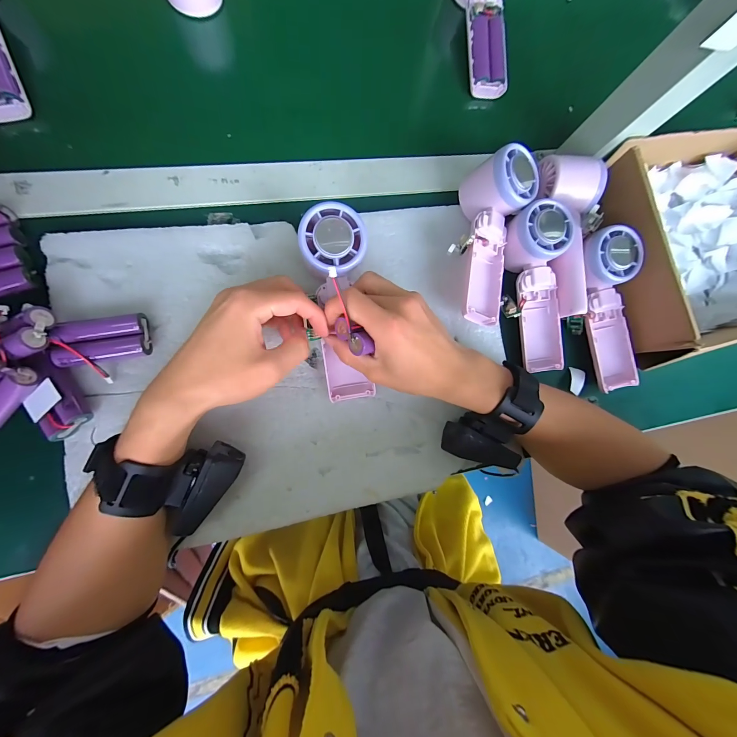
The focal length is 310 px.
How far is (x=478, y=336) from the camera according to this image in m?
0.323

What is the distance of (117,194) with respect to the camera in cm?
28.6

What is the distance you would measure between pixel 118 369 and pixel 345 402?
7.73 inches

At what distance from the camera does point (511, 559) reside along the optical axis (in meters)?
1.094

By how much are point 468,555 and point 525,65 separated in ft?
2.151

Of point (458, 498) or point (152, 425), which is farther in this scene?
point (458, 498)

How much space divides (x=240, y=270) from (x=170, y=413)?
0.150m

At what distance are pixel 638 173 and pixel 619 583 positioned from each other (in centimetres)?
36.1

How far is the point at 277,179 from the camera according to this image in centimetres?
31.5

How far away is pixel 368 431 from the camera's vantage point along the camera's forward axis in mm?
299

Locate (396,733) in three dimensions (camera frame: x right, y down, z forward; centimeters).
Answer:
(1.9, 24.5, 20.9)

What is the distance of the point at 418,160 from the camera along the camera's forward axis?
33.7 centimetres

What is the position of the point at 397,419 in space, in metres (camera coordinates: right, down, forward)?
(0.028, 0.049, 0.305)

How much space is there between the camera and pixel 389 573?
14.87 inches

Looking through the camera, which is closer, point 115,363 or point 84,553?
point 84,553

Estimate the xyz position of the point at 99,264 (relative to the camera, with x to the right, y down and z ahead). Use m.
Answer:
(-0.232, -0.090, 0.269)

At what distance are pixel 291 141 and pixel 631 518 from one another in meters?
0.706

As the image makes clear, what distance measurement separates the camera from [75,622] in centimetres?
20.7

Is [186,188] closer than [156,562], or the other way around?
[156,562]

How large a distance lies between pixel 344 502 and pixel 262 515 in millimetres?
74

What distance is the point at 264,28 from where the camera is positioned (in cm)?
46.5

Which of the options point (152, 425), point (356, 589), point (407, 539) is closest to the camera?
point (152, 425)

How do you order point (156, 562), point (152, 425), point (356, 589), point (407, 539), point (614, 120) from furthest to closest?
1. point (407, 539)
2. point (356, 589)
3. point (614, 120)
4. point (156, 562)
5. point (152, 425)
